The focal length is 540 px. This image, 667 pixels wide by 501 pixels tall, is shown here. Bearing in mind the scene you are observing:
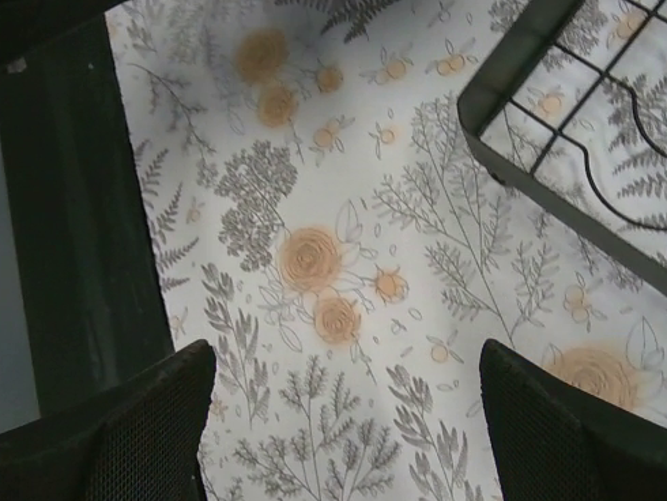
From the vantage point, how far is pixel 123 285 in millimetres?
379

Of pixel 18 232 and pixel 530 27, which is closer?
pixel 530 27

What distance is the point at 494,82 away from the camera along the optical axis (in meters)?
0.260

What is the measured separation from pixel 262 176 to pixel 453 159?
124mm

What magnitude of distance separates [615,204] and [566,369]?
0.291 feet

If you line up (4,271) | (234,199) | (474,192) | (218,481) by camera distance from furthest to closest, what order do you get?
1. (4,271)
2. (234,199)
3. (218,481)
4. (474,192)

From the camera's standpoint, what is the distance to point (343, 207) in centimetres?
32.8

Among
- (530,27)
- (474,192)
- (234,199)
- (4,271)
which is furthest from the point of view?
(4,271)

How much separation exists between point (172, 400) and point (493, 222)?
22.3 cm

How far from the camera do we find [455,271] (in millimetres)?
296

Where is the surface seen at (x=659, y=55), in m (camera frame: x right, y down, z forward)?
(0.170, -0.102, 0.277)

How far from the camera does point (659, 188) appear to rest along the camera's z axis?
265 millimetres

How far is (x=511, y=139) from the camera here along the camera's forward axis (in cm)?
29.8

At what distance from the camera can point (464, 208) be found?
0.301 meters

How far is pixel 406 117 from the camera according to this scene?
1.060ft

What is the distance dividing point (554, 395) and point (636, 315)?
0.644 feet

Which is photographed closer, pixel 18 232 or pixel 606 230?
pixel 606 230

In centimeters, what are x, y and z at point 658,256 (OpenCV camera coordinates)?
(16.2, 0.3, 26.0)

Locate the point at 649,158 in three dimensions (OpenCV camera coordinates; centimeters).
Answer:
(16.2, -4.7, 26.9)

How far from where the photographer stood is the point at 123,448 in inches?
3.52

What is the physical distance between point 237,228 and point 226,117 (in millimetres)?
78

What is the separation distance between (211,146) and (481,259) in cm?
19.7

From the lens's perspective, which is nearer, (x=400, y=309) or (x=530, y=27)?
(x=530, y=27)
